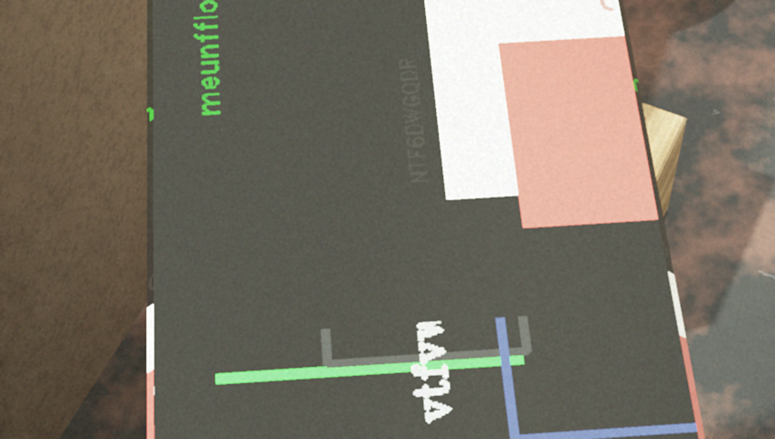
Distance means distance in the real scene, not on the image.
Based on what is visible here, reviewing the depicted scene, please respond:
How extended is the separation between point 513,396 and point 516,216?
0.023 meters

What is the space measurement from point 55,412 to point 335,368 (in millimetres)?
260

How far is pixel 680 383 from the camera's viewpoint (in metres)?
0.199

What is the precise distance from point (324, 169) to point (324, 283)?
15 millimetres

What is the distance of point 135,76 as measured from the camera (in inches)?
16.47

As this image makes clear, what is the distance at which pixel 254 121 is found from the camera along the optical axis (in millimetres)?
218

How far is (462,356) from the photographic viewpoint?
0.201 meters

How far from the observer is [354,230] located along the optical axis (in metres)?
0.210

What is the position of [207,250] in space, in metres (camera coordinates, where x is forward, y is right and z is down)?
(0.208, -0.020, 0.003)

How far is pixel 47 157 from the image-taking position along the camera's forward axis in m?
0.391

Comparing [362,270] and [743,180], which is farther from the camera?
[743,180]

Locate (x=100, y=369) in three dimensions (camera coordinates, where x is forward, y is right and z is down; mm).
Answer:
(464, -71, 37)

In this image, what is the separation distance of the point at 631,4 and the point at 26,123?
215mm

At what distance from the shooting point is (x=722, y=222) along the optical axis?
1.607 feet

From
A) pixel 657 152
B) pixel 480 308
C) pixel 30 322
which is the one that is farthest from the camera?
pixel 657 152

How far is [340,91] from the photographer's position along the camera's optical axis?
0.724 ft

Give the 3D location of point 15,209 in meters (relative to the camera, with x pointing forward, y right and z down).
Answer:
(0.386, -0.077, -0.002)

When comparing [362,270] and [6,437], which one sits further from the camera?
[6,437]

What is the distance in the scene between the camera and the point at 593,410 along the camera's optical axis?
0.646 feet

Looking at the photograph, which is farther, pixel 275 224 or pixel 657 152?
pixel 657 152

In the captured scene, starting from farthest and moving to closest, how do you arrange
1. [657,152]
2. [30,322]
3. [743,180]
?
1. [743,180]
2. [657,152]
3. [30,322]

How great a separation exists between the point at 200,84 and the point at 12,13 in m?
0.143

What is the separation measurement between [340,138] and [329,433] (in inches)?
1.51
